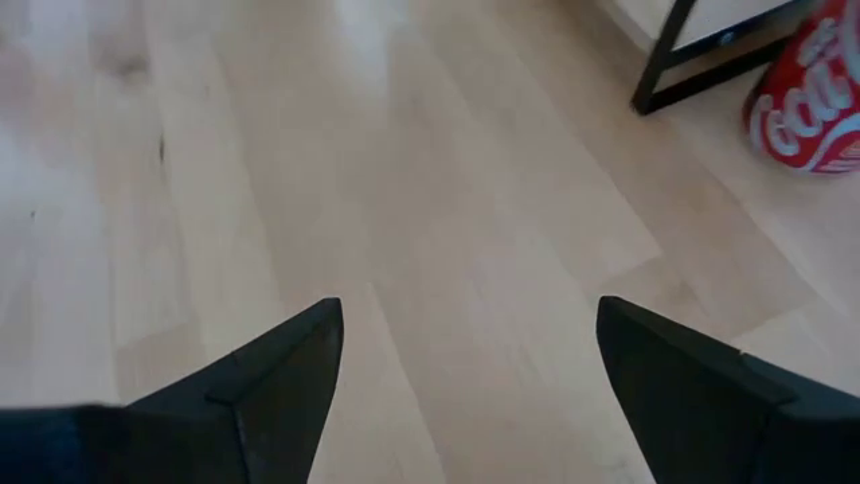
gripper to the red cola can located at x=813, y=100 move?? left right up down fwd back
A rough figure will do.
6 in to the right, then 2 in up, then 4 in forward

